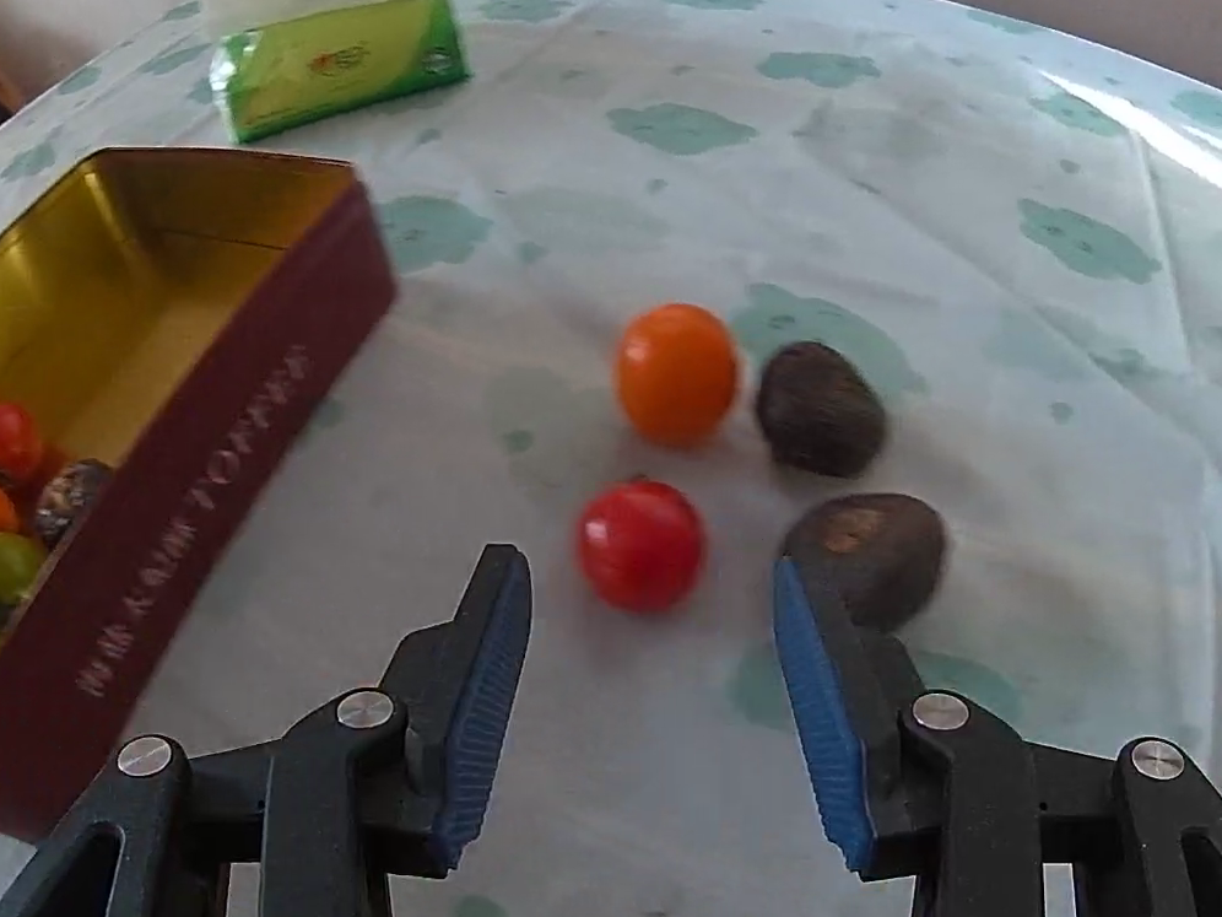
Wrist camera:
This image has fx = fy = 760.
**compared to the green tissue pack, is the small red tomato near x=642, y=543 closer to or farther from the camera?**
closer

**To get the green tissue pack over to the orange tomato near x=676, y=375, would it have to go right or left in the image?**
right

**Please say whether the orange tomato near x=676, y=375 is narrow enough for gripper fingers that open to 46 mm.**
yes

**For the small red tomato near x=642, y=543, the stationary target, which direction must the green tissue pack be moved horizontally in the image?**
right

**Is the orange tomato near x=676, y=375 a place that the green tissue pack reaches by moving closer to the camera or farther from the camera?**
closer

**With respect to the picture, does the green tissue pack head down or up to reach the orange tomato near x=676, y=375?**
down

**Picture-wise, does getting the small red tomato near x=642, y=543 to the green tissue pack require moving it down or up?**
up

